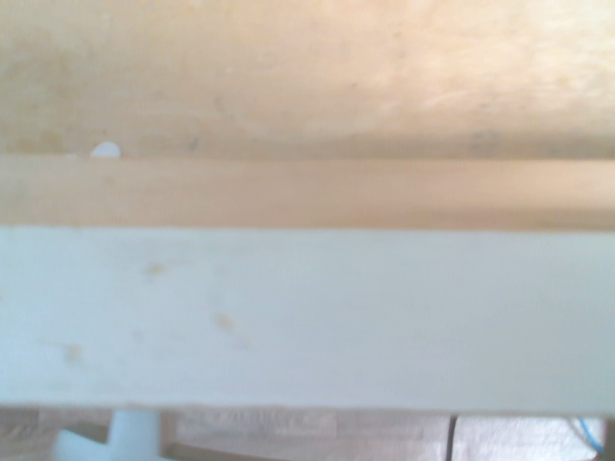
**What's the range from the camera to the point at column 192, row 418 (centimeters)? Just the number.**
86.5

**How far apart, point to point, are the point at column 233, row 439 and the point at column 510, row 427 (centimeters)? Just the number.**
40.4

**Less than 100 centimetres between the lens and the point at column 527, row 442?**
yes

